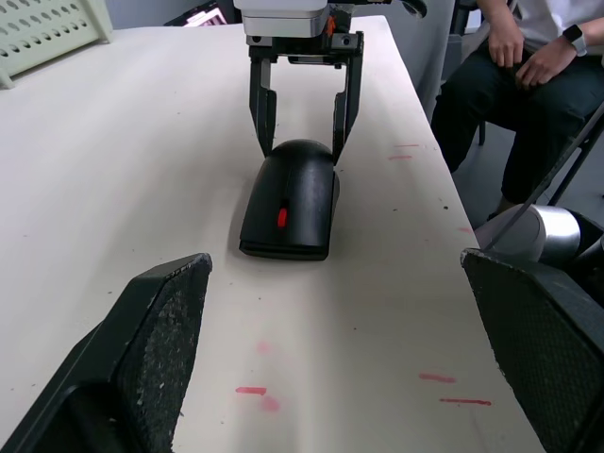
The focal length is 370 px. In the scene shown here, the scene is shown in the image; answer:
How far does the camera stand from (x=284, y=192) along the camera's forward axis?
0.25 m

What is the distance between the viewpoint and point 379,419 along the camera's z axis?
0.17 m

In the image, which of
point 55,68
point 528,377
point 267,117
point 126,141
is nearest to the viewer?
point 528,377

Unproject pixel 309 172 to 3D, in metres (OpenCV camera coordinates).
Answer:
(0.003, -0.039, 0.260)

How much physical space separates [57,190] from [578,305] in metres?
0.38

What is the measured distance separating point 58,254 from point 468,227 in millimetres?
288

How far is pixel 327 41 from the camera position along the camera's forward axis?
0.767 ft

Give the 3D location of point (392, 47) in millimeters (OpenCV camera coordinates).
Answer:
(128, -263, 538)

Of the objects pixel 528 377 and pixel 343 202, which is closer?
pixel 528 377

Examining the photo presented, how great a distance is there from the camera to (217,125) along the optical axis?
394 millimetres

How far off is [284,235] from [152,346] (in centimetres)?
16.7

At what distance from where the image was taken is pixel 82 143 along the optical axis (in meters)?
0.39

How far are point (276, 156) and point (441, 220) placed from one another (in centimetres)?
12.6

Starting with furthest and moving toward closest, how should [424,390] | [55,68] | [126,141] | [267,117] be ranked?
1. [55,68]
2. [126,141]
3. [267,117]
4. [424,390]

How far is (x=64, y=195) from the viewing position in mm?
319

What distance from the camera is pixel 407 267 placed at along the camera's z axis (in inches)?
9.00

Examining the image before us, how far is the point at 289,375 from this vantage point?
184 millimetres

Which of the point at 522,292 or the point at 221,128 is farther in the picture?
the point at 221,128

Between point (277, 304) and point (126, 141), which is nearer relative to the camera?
point (277, 304)

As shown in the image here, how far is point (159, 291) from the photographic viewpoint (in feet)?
0.23

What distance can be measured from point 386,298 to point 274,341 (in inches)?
2.65

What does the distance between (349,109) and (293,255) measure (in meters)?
0.10

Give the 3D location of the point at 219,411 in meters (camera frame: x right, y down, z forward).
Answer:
(-0.040, 0.085, 0.173)
